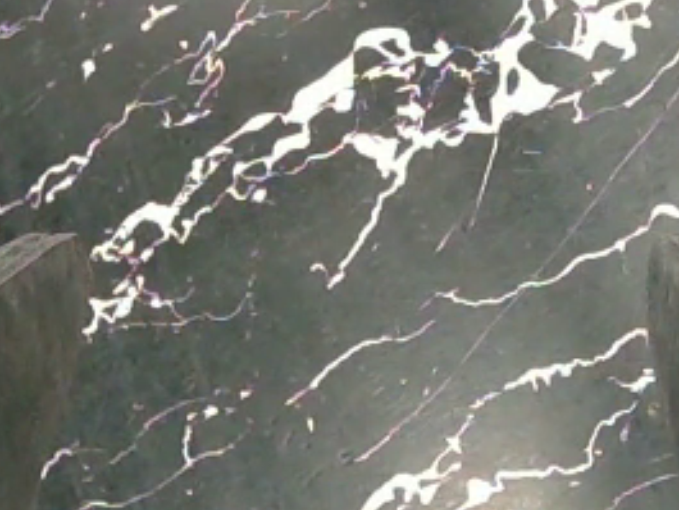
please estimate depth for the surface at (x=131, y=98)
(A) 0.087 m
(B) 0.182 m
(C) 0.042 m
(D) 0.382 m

D

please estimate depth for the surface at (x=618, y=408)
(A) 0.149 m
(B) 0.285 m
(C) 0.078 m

B

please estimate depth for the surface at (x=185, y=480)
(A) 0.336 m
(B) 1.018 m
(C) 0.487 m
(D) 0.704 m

A

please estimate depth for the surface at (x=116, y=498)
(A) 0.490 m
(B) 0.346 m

B

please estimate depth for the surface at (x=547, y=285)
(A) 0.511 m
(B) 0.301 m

B

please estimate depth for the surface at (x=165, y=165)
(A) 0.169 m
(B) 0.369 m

B

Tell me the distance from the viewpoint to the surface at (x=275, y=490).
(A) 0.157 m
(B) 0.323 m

B

